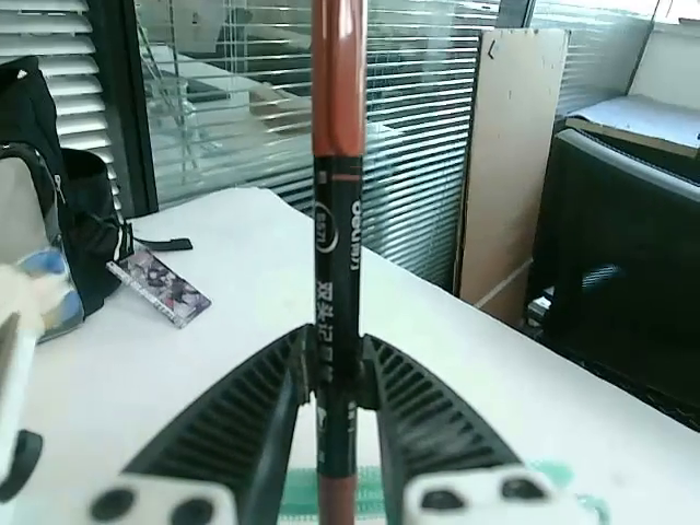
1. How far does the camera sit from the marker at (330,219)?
12.2 cm
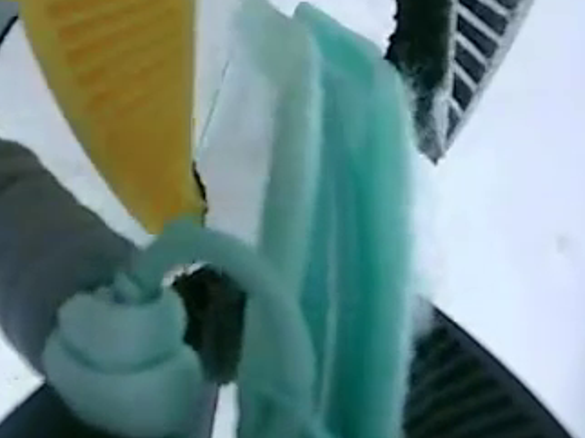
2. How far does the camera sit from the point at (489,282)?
44.9 cm
